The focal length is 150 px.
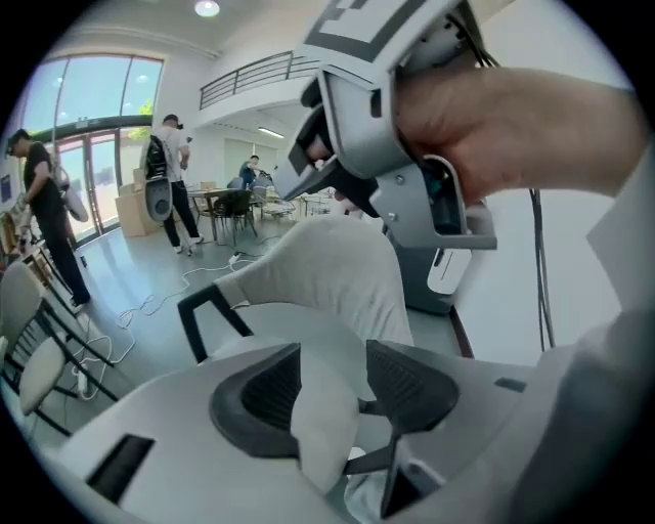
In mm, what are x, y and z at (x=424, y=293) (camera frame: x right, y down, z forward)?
(785, 250, 1146)

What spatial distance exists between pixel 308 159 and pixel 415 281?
4.125 ft

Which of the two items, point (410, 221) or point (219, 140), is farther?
point (219, 140)

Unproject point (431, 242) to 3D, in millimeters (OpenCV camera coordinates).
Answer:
(78, -16, 105)

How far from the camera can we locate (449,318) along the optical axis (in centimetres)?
113.6

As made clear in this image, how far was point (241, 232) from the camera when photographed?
2236 mm

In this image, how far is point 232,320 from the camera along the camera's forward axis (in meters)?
0.393

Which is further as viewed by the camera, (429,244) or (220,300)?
(220,300)

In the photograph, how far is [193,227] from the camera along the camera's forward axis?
159.2 cm

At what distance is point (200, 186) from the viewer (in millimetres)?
3621

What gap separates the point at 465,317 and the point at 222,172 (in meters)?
6.943

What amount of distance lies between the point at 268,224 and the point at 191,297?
2679mm

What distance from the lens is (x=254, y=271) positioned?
1.207 feet

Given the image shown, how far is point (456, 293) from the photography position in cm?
112.8

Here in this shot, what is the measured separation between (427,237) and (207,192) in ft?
7.562

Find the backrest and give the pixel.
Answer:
(328, 276)

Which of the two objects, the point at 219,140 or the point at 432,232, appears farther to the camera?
the point at 219,140

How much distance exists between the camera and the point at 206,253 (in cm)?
157.1
